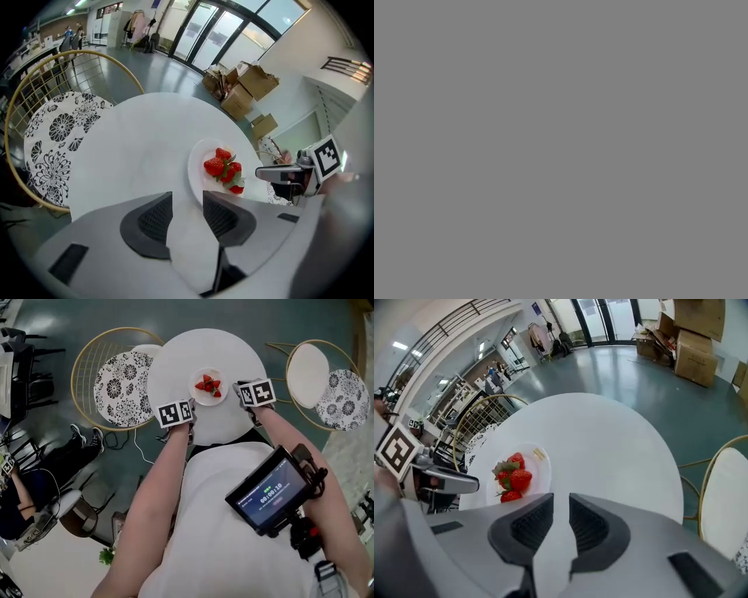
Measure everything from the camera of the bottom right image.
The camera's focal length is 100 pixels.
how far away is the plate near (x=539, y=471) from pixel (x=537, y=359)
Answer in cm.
495
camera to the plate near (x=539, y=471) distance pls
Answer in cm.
17
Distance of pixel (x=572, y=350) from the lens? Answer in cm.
269
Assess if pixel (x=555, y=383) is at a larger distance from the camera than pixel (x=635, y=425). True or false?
True
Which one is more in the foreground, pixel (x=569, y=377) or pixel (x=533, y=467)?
pixel (x=533, y=467)
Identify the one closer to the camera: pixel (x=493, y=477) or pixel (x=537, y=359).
pixel (x=493, y=477)
